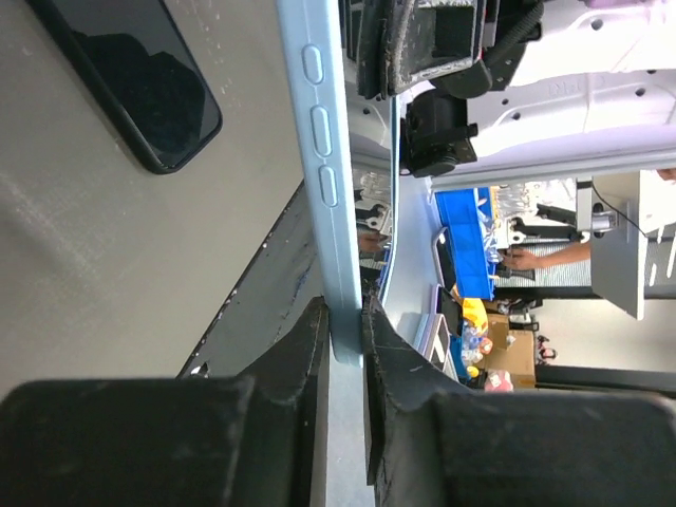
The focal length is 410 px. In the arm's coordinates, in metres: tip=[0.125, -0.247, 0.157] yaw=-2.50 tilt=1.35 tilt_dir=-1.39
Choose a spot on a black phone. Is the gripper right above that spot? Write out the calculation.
Black phone: pixel (125, 48)
Spot straight below the gripper: (97, 315)
Gap right in the image ≈ -0.013 m, ignoring height (the point only appears right of the landing spot because of the viewpoint)
Gap up in the image ≈ 0.145 m
Image right, in the arm's axes = (cos(yaw), sin(yaw)) = (cos(-2.50), sin(-2.50)) = (-0.801, -0.598)
Image up, in the arm's axes = (-sin(yaw), cos(yaw)) = (0.598, -0.801)
Move = gap right × image right + gap up × image up = -0.013 × (-0.801, -0.598) + 0.145 × (0.598, -0.801) = (0.097, -0.108) m
New position = tip + move = (0.125, -0.247) + (0.097, -0.108) = (0.222, -0.355) m
Length of the move = √(0.097² + (-0.108)²) = 0.145 m
Lined up (within 0.02 m)? 0.145 ≥ 0.02, so no
